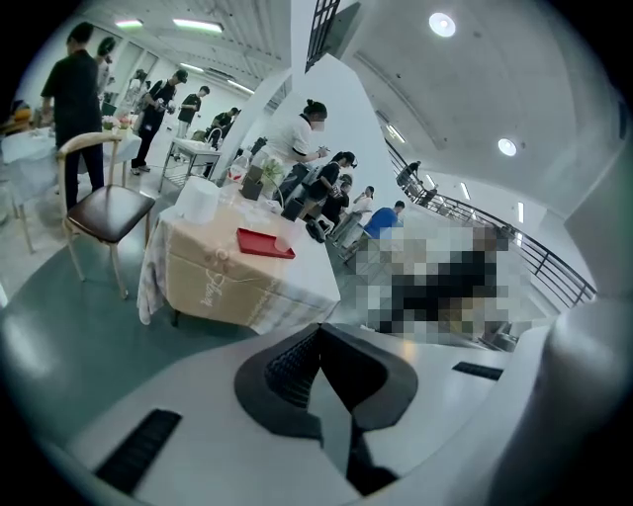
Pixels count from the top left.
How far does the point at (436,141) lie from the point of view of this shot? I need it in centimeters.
353.9 centimeters

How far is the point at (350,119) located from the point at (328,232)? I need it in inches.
103.2 inches

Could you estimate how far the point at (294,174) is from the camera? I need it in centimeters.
258.2 centimeters

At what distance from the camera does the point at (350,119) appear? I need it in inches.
100.5 inches

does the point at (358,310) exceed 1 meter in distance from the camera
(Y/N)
Y

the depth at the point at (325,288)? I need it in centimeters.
50.9 centimeters

